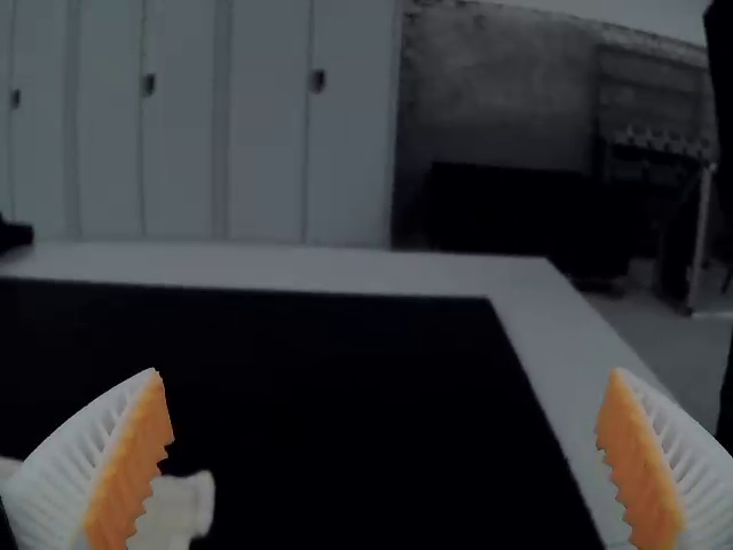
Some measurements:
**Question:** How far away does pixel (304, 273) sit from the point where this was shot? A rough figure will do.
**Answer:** Looking through the camera, pixel (304, 273) is about 41 in away.

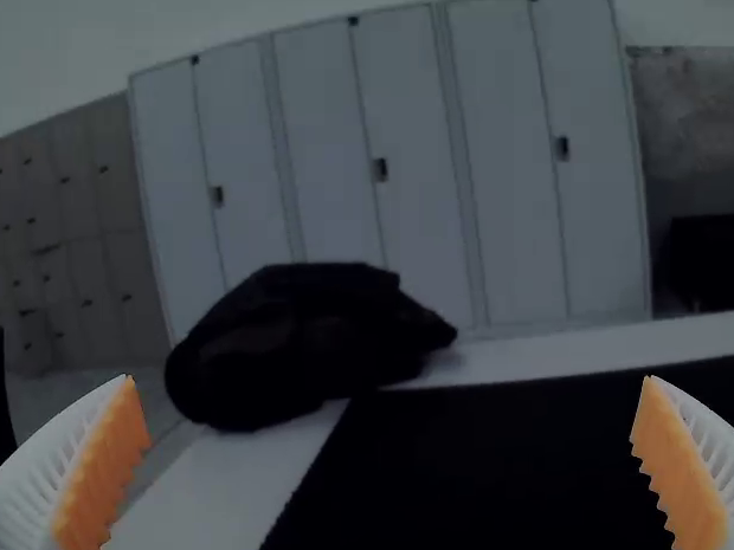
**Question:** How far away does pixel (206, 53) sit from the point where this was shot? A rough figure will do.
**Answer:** Looking through the camera, pixel (206, 53) is about 140 in away.

